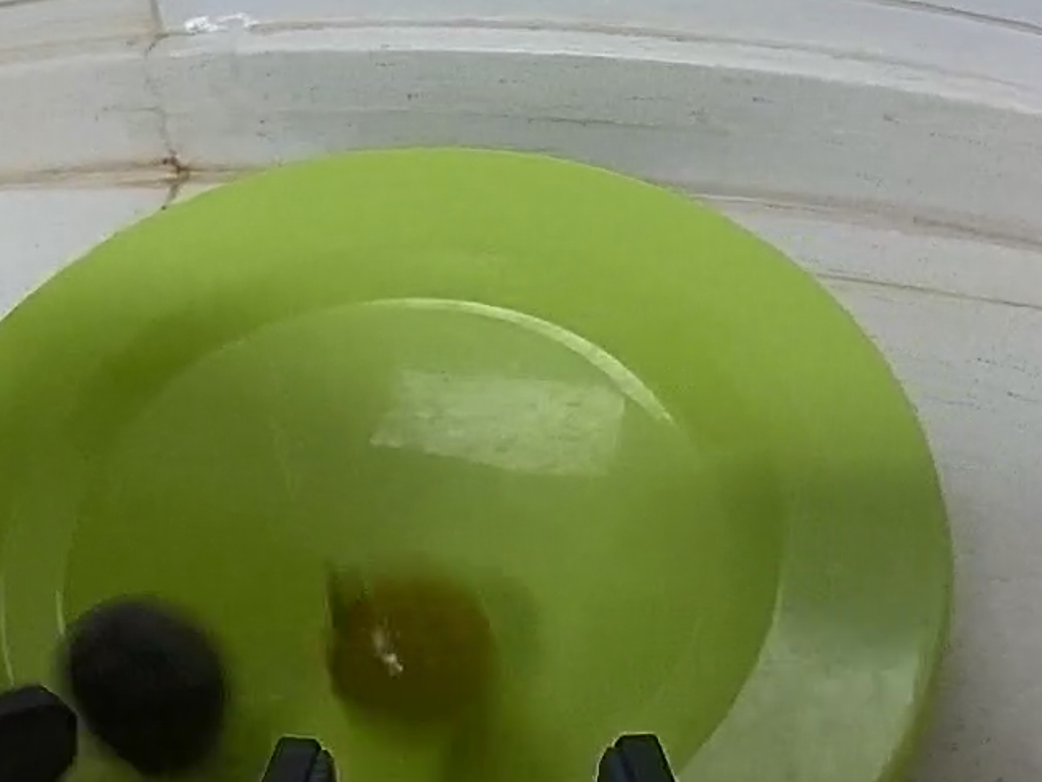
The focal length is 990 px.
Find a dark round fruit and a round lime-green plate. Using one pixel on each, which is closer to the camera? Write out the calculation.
Dark round fruit: at (143, 673), depth ~ 15.2 cm
Round lime-green plate: at (545, 384), depth ~ 21.5 cm
Comparison: 15.2 < 21.5
Answer: dark round fruit
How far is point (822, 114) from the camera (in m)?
0.237
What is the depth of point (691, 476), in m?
0.195
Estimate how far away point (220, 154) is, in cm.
28.4
